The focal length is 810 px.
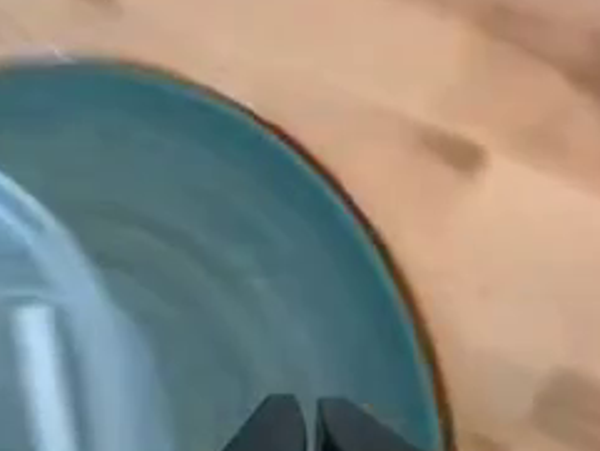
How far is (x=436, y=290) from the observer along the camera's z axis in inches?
8.91

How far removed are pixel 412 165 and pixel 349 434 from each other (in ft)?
0.510

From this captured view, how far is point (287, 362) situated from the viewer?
0.735ft

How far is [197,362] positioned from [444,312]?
7.1 centimetres

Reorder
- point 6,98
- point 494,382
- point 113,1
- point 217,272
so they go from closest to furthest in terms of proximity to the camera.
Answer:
point 494,382, point 217,272, point 6,98, point 113,1

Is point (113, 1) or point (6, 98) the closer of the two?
point (6, 98)

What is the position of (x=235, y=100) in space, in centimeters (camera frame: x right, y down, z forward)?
(-2.1, -3.9, 26.0)

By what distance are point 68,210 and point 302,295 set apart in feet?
0.279

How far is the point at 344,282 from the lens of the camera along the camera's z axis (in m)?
0.216

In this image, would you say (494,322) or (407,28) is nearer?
(494,322)

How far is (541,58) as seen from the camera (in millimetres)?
238

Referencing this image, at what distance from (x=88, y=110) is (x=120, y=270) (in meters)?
0.051

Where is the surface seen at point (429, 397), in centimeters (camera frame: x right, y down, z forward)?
(3.2, 4.3, 20.0)

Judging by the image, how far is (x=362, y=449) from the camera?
8.7 cm

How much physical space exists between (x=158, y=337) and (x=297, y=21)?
109 millimetres

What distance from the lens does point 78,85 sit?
253mm

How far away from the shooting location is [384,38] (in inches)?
9.96

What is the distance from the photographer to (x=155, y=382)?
0.233 m

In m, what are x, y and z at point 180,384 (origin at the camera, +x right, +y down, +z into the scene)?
(-0.035, 0.046, 0.231)

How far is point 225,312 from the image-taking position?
0.764ft

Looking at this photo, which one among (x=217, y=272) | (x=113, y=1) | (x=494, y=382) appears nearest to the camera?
(x=494, y=382)

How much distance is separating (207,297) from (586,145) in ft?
0.373

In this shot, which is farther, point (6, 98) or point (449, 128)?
point (6, 98)
